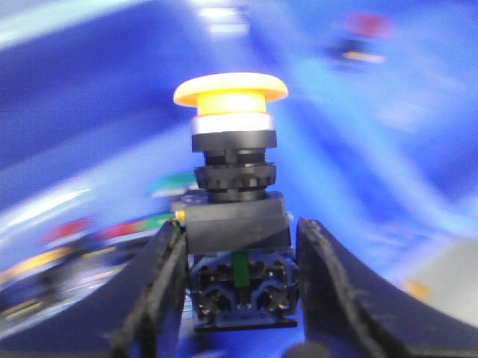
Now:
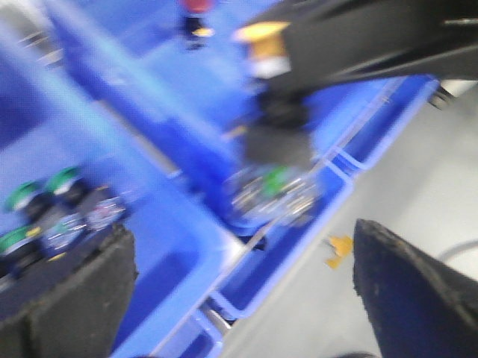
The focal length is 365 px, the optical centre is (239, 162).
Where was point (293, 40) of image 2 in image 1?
out of view
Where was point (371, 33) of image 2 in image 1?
out of view
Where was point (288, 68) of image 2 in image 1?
out of view
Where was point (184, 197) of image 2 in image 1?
[347, 224]
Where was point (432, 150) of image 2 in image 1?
out of view
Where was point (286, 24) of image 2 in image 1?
out of view
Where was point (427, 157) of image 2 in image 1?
out of view
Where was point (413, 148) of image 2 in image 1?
out of view
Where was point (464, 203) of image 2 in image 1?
out of view
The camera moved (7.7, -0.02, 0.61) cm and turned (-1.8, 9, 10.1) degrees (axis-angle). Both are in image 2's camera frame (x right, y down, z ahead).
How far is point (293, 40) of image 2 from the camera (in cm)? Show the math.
In image 1: out of view, so can't triangulate
Depth ≈ 13.4 cm
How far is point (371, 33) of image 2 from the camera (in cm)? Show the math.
In image 1: out of view, so can't triangulate
Depth ≈ 12.6 cm
